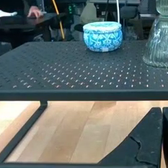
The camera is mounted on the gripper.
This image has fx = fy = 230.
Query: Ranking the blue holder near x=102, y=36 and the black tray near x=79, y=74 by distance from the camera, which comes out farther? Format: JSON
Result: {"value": "blue holder"}
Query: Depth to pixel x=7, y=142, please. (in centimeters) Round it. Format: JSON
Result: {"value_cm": 44}
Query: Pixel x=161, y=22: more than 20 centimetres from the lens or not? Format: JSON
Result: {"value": true}
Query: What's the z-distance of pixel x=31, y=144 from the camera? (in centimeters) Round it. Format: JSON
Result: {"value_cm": 42}
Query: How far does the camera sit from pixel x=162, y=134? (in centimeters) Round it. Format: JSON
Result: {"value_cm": 8}
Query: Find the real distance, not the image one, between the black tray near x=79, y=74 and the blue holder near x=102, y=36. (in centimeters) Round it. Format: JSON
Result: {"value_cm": 10}
